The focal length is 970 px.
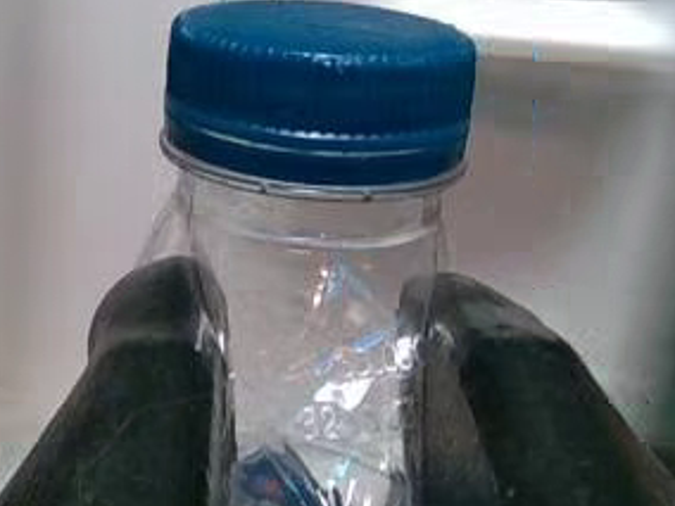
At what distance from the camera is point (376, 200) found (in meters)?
0.085

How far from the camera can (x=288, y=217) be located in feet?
0.284

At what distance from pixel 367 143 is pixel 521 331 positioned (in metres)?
0.020

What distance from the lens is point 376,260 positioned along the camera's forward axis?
8.9cm

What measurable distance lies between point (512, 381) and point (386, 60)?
0.026 m

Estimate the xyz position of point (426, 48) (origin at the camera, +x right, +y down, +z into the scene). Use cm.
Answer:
(0.7, -1.7, 8.0)

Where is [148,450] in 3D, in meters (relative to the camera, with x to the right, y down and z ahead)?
(-0.013, 0.013, 0.065)

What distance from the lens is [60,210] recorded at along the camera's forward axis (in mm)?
392

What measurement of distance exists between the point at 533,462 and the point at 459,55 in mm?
35

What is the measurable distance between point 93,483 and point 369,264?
0.117 ft

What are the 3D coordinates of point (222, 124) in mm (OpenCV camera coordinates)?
(-10, -11, 82)

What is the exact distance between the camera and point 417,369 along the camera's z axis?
91 millimetres

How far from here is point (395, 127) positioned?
8.0 centimetres

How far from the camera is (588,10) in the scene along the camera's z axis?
40.4 cm

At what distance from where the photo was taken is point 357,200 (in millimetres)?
85

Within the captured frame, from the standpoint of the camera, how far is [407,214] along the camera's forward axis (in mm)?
89
